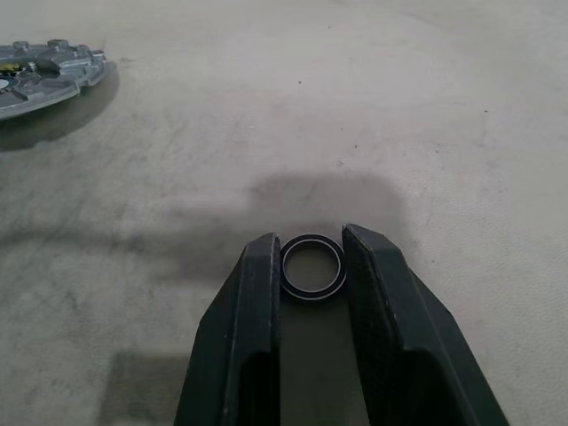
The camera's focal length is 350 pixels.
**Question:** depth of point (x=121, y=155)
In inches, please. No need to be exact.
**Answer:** 5 in.

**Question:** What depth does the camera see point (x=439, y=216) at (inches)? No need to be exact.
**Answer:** Estimated at 4 in.

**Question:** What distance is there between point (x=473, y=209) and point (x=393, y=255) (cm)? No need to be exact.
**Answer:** The distance is about 5 cm.

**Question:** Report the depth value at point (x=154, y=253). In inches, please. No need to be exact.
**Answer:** Around 4 in.

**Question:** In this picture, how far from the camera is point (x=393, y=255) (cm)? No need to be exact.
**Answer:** Point (x=393, y=255) sits about 8 cm away.

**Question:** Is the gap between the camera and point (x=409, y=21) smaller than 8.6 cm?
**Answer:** no

